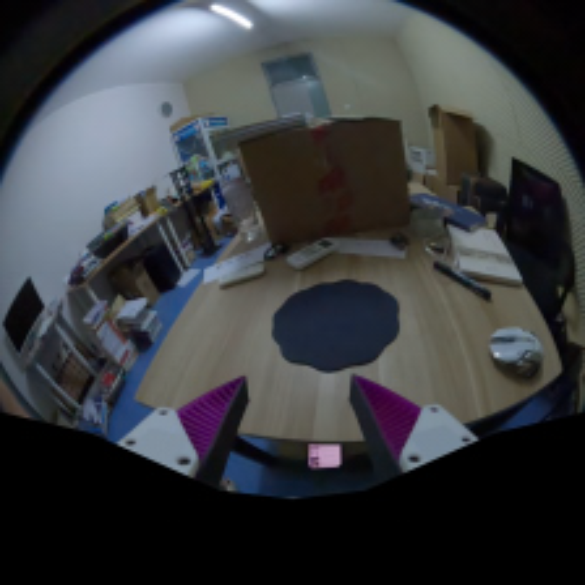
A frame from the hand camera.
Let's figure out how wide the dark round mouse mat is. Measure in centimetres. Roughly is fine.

~21 centimeters

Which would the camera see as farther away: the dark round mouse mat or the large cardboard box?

the large cardboard box

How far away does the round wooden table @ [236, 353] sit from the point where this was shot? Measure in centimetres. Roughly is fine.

~37 centimeters

